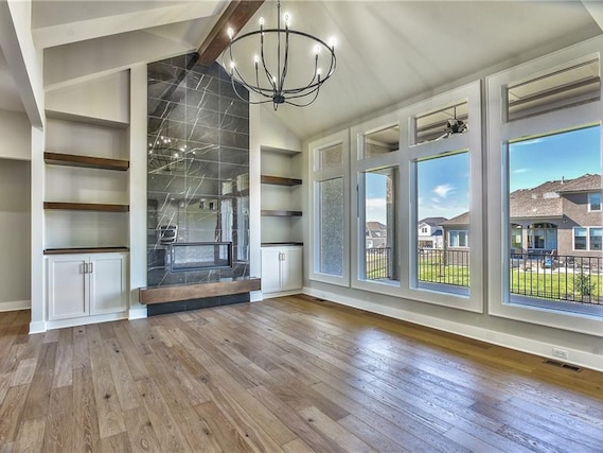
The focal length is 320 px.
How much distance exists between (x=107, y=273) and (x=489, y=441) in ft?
14.8

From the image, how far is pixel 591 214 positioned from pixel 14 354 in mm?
5646

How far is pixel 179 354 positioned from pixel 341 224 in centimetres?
337

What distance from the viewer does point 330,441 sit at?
73.2 inches

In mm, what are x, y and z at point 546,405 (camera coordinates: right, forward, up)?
(1687, 2291, -1238)

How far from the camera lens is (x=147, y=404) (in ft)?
7.27

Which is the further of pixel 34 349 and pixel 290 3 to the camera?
pixel 290 3

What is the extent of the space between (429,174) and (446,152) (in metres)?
0.40

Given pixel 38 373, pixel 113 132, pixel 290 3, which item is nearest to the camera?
pixel 38 373

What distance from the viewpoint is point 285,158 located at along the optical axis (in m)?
6.64

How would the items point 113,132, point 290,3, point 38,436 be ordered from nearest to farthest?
point 38,436, point 290,3, point 113,132

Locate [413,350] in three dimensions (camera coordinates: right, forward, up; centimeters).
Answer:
(113, 330, -126)

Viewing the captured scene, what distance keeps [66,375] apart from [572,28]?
5.38 metres

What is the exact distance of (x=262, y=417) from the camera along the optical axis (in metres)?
2.09

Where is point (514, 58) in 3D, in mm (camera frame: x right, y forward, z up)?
(2192, 3410, 1729)

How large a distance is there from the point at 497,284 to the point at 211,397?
10.1 feet

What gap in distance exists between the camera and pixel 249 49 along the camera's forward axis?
4.98 m

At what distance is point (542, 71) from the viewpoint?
10.6ft

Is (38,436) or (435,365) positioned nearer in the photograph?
(38,436)

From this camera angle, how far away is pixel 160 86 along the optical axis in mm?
4740

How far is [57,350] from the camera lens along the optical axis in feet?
10.5

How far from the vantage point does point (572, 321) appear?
3013mm

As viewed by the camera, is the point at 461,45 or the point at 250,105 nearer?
the point at 461,45
